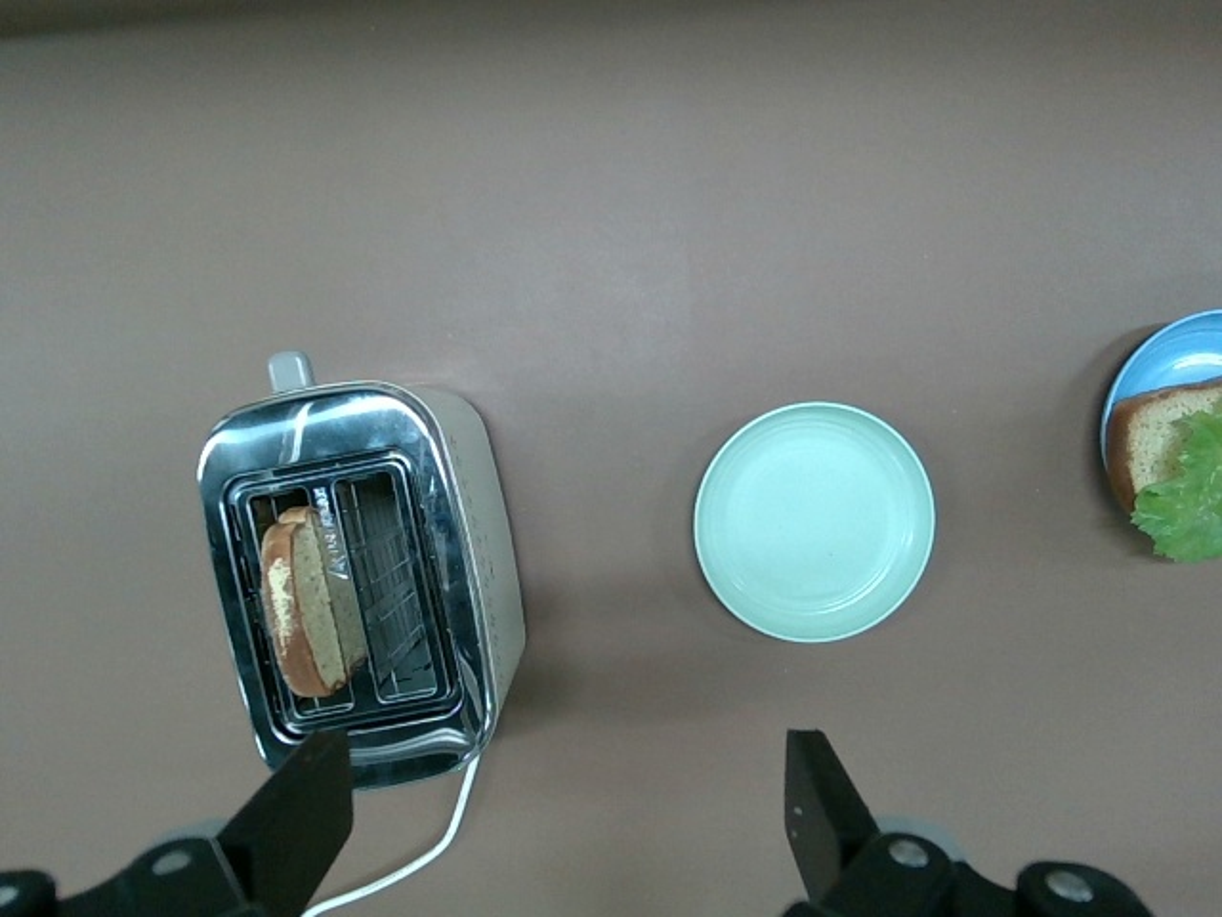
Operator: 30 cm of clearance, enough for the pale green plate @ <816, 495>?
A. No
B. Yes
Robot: B. Yes
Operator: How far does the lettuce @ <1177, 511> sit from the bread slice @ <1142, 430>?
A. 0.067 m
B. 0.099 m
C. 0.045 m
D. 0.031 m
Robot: A. 0.067 m
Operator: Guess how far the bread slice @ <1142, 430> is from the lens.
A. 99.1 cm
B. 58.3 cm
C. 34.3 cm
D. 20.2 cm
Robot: B. 58.3 cm
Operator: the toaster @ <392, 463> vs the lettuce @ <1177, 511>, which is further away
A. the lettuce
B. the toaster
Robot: A. the lettuce
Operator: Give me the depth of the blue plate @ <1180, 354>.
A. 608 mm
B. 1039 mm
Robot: A. 608 mm
